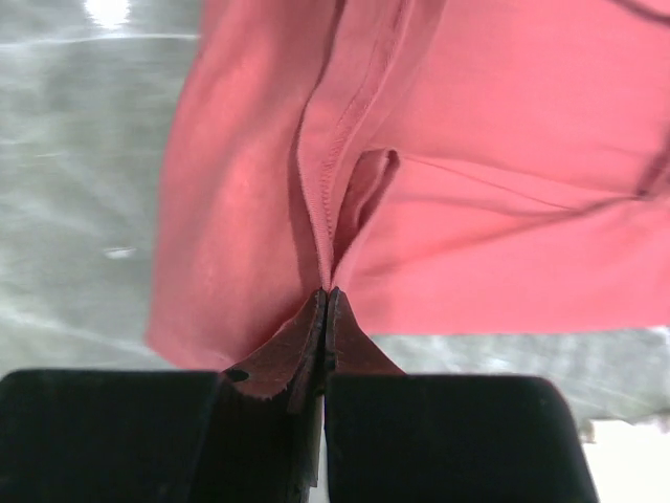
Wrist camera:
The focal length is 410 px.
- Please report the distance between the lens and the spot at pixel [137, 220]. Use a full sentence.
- The z-distance from the camera to the spot at pixel [137, 220] is 7.3 inches.
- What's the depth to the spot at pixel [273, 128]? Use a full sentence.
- From the lens, the spot at pixel [273, 128] is about 6.9 inches away.
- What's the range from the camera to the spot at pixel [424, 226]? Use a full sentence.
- The spot at pixel [424, 226] has a depth from the camera of 8.7 inches.
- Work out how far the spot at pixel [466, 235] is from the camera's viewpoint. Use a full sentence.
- Looking through the camera, the spot at pixel [466, 235] is about 9.0 inches away.
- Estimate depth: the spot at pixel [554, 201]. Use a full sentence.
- The spot at pixel [554, 201] appears at a camera distance of 9.2 inches.
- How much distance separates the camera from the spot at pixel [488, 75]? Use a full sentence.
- Looking through the camera, the spot at pixel [488, 75] is about 8.1 inches away.
